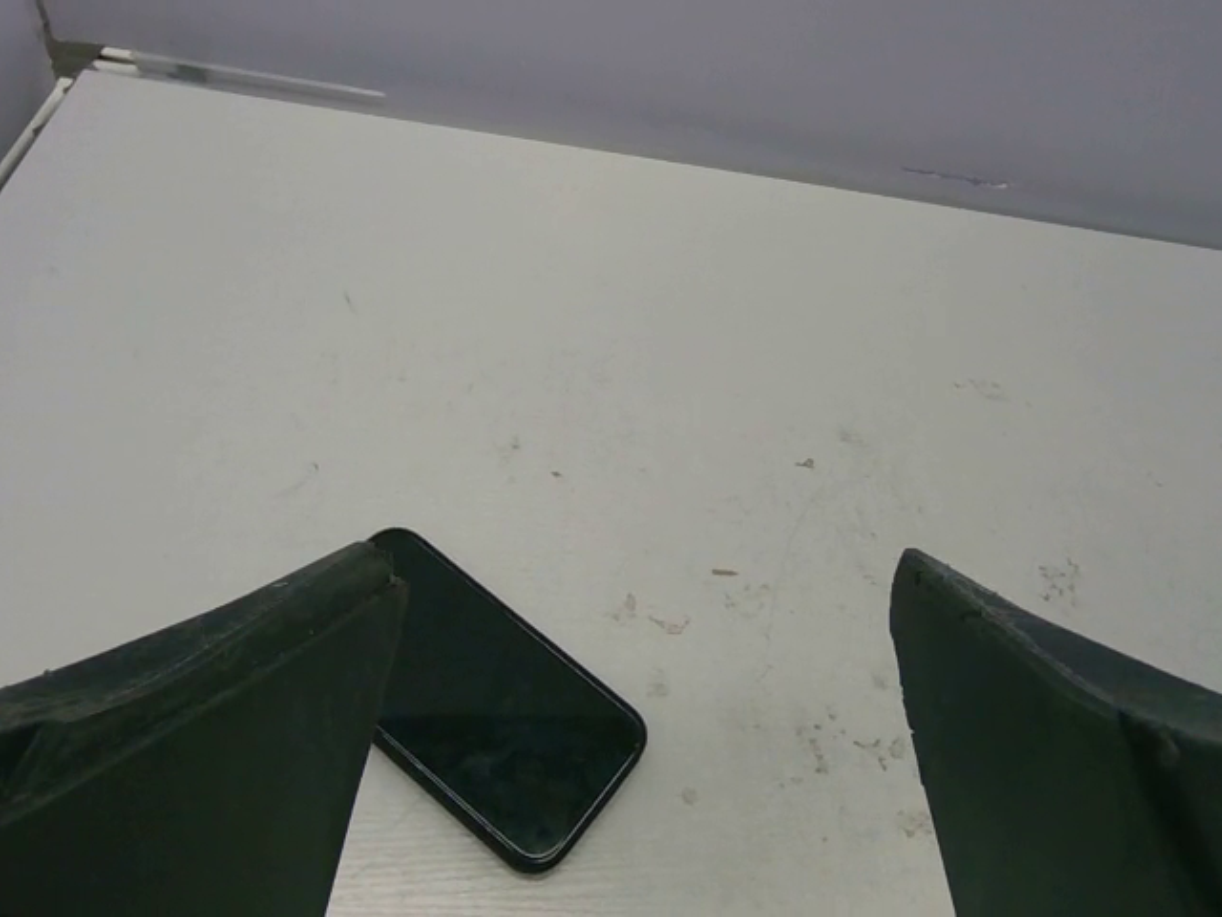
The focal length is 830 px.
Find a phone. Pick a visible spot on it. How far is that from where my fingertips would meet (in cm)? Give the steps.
Where the fingertips would meet: at (637, 563), depth: about 14.9 cm
Phone: at (516, 736), depth: about 32.5 cm
Forward = object depth - fingertip depth = 32.5 - 14.9 = 17.6 cm
Right of the fingertips: about -5.4 cm
Down from the fingertips: about 8.8 cm
Straight-line distance = sqrt(forward^2 + right^2 + down^2) = sqrt(17.6^2 + (-5.4)^2 + 8.8^2) = 20.4 cm
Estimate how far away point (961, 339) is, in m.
0.56
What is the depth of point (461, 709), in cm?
32.8
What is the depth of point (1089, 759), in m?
0.08
